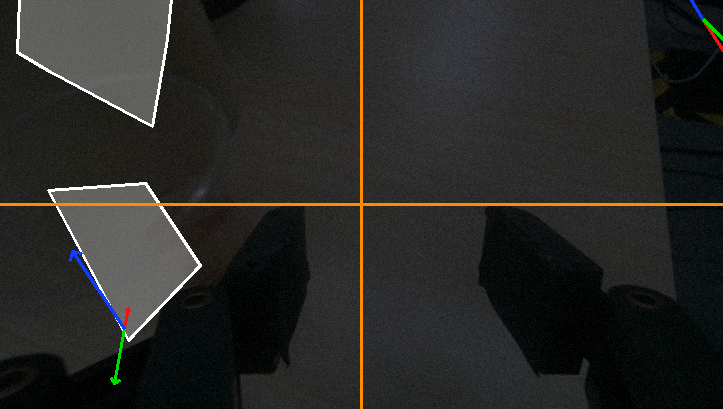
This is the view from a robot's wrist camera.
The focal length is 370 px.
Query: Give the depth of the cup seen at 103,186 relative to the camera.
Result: Looks like 19.2 cm.
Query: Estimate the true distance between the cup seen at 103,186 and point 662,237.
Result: About 27.9 cm apart.
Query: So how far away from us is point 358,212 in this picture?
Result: Depth: 19.6 cm.
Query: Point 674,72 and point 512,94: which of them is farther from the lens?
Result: Probably point 674,72.
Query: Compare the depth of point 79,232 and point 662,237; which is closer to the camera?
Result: It looks like point 662,237 is nearer.
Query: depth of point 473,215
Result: Around 19.0 cm.
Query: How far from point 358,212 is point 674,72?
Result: 147.5 cm or so.
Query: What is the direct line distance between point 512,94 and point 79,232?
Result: Straight line: 26.9 cm.
